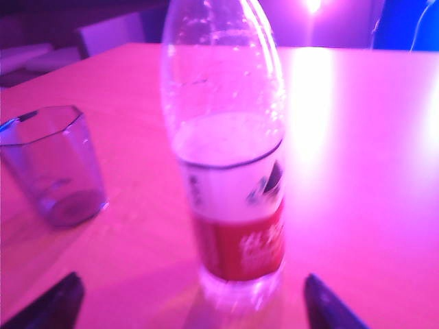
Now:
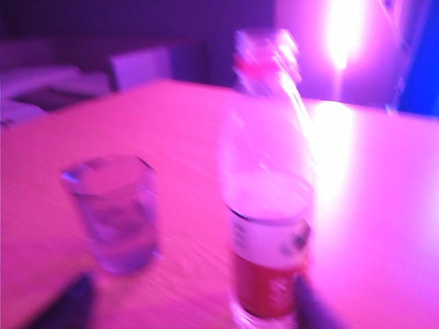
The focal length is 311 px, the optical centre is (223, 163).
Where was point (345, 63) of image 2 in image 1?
[318, 6]
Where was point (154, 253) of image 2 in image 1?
[104, 204]
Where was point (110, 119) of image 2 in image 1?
[70, 85]
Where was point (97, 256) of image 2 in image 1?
[39, 210]
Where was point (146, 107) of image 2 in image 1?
[108, 69]
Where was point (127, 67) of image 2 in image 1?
[96, 36]
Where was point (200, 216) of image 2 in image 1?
[154, 166]
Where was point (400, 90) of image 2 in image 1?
[376, 30]
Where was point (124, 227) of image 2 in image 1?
[58, 176]
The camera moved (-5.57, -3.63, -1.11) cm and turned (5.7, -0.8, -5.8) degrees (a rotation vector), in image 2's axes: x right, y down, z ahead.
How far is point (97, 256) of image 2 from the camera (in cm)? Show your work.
Match in image 1: (39, 210)
Lens distortion: small
With the camera's turn undone = (39, 210) rotated by (-5.7, 0.8, 5.8) degrees = (36, 223)
Disparity in x = 36 - 97 = -61 px
Pixels from centre = 36 - 223 = -187 px
Depth = (focal length * move right - pixels from centre * move ahead) / disparity = (311 * (-5.57) - (-187) * (-1.11)) / (-61) = (-1732.27 - 207.57) / (-61) = -1939.84 / (-61) = 31.8 cm
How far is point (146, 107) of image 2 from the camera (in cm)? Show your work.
Match in image 1: (108, 69)
Lens distortion: small
With the camera's turn undone = (108, 69) rotated by (-5.7, 0.8, 5.8) degrees = (124, 92)
Disparity in x = 124 - 146 = -22 px
Pixels from centre = 124 - 223 = -99 px
Depth = (focal length * move right - pixels from centre * move ahead) / disparity = (311 * (-5.57) - (-99) * (-1.11)) / (-22) = (-1732.27 - 109.89) / (-22) = -1842.16 / (-22) = 83.7 cm
